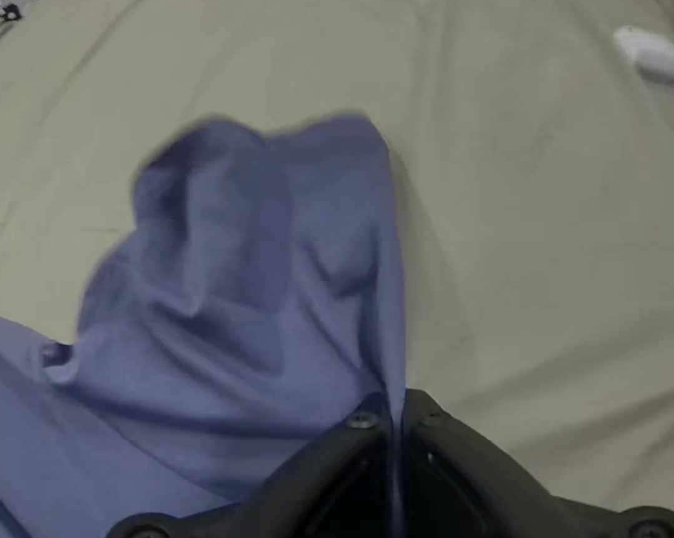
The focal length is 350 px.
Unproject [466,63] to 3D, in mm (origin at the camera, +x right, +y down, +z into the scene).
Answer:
(81, -135, 194)

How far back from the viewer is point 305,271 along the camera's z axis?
5.91 inches

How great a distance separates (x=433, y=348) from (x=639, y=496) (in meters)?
0.121

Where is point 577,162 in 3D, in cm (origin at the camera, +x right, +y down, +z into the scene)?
(13.0, -5.8, 15.6)

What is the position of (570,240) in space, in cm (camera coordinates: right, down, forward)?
(10.9, -1.2, 14.2)

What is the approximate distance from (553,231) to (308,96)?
159mm

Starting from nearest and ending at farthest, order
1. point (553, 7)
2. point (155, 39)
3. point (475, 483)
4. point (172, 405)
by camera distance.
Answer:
point (475, 483)
point (172, 405)
point (553, 7)
point (155, 39)

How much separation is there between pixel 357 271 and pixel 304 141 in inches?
3.06

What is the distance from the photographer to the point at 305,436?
0.423 feet

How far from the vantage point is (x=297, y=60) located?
0.215 meters

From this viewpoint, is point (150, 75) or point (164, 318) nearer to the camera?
point (164, 318)

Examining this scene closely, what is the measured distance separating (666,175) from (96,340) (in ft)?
1.089

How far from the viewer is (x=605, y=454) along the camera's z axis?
10.6 centimetres

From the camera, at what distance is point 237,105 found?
0.672 ft

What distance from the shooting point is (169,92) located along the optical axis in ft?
0.734

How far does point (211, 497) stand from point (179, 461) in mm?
20

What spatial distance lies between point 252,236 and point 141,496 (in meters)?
0.133

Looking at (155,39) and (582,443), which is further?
(155,39)

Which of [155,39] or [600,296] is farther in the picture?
[155,39]

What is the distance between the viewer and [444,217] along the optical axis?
157 mm

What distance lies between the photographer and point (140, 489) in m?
0.129

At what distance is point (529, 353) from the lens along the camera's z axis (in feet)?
0.421

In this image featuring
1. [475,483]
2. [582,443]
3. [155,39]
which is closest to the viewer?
[475,483]
